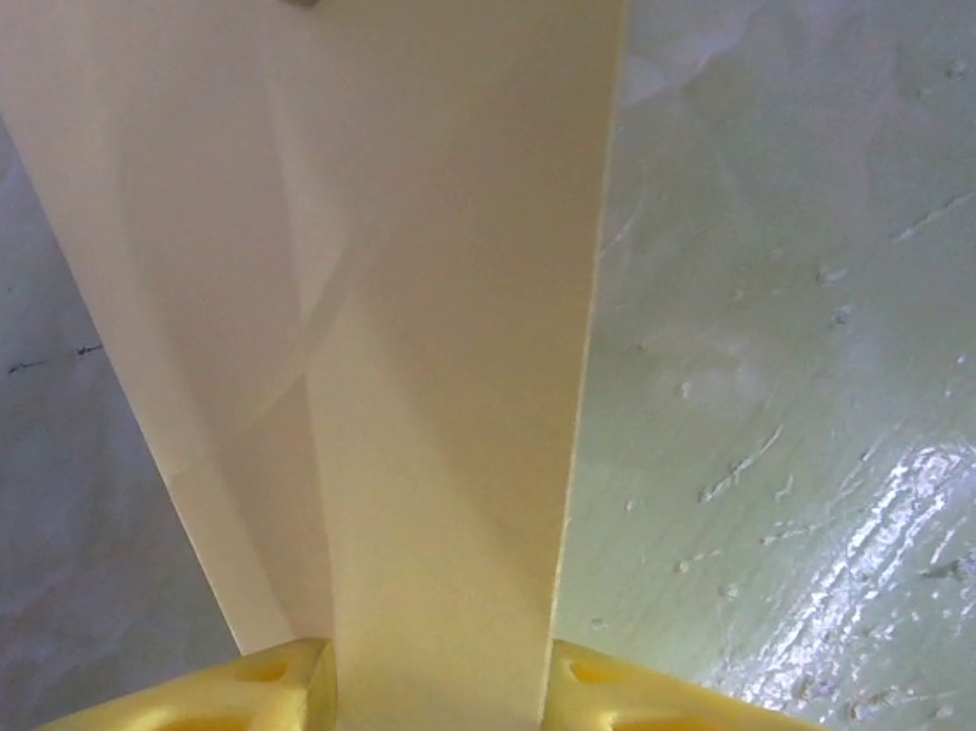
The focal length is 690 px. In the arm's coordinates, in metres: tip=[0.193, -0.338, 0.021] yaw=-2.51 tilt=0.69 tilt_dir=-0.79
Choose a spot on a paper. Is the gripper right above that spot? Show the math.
Paper: at (420, 348)
Going straight down, the gripper lands at: (430, 627)
Gap right in the picture ≈ -0.002 m
Gap up in the picture ≈ 0.042 m
Picture right, in the arm's axes = (cos(yaw), sin(yaw)) = (cos(-2.51), sin(-2.51)) = (-0.807, -0.590)
Picture up, in the arm's axes = (-sin(yaw), cos(yaw)) = (0.590, -0.807)
Move = gap right × picture right + gap up × picture up = -0.002 × (-0.807, -0.590) + 0.042 × (0.590, -0.807) = (0.026, -0.033) m
New position = tip + move = (0.193, -0.338) + (0.026, -0.033) = (0.219, -0.371) m
Length of the move = √(0.026² + (-0.033)²) = 0.042 m
Lined up (within 0.02 m)? 0.042 ≥ 0.02, so no
